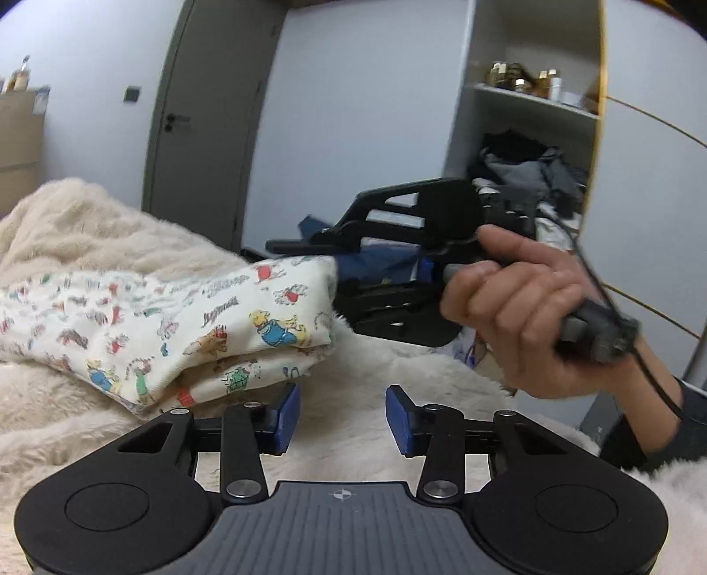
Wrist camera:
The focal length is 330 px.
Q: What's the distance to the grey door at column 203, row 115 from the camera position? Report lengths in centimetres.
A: 178.2 centimetres
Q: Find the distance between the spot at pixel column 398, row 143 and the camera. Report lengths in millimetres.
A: 1649 millimetres
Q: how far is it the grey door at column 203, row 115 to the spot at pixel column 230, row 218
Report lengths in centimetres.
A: 82.8 centimetres
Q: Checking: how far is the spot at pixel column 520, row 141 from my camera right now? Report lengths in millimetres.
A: 1056 millimetres
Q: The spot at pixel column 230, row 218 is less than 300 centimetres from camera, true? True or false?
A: true
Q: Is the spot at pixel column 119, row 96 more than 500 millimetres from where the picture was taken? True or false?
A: true
